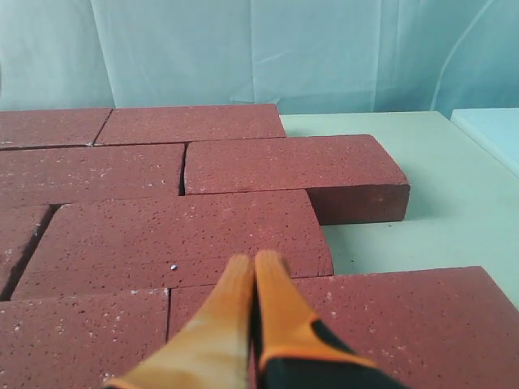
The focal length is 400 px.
How far are the gripper fingertips from the flecked brick at (62, 342)? Tell me briefly.
Estimated at 0.196 m.
